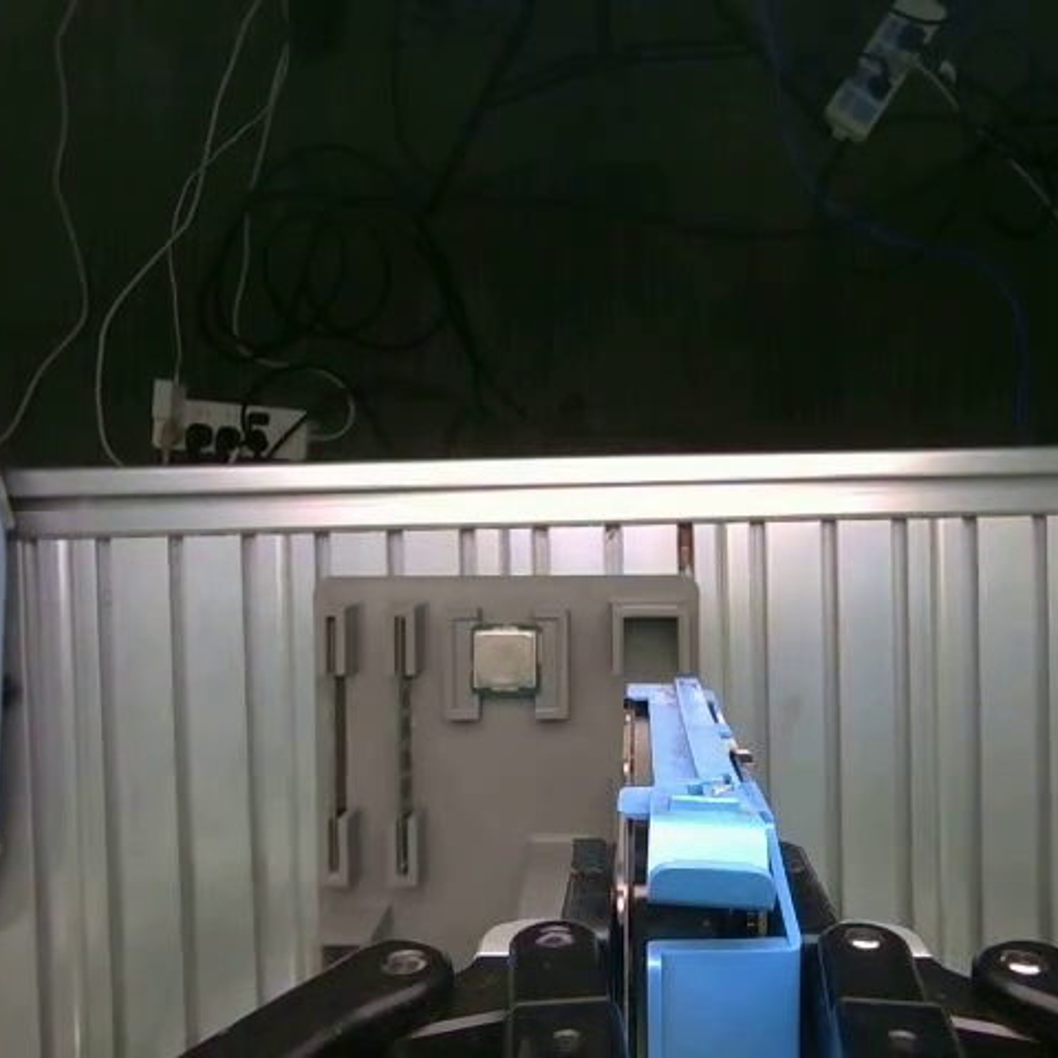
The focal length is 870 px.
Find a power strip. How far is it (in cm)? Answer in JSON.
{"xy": [208, 428], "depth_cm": 129.1}
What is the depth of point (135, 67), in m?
1.301
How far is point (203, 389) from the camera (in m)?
1.306
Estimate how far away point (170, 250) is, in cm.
130.6
